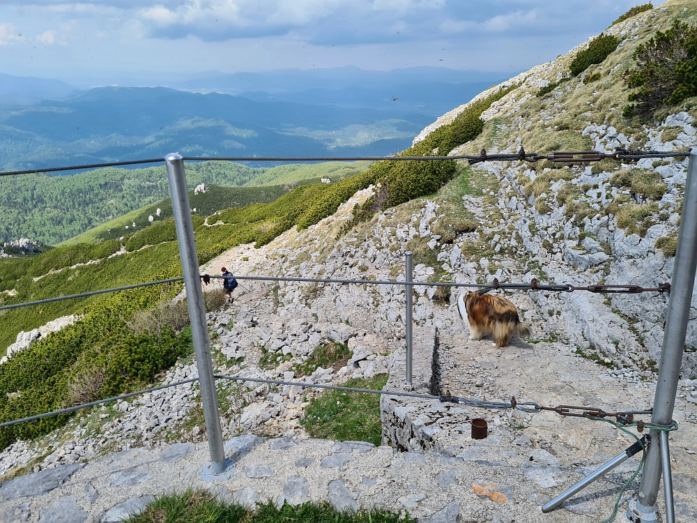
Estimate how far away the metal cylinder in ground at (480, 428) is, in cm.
431.2
